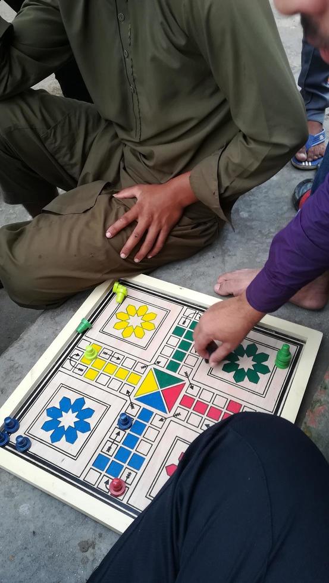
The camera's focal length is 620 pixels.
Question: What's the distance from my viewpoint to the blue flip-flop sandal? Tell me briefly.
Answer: Maybe 2.08 metres.

